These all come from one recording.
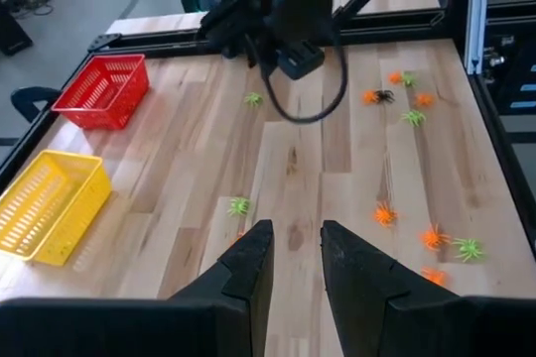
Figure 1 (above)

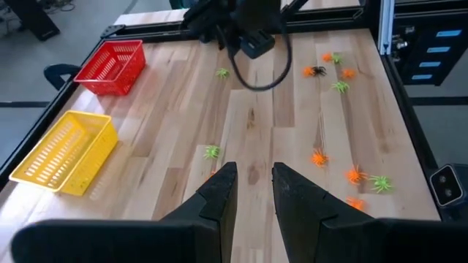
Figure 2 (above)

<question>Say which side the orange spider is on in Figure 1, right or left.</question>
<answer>Right.</answer>
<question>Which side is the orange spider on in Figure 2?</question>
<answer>Right.</answer>
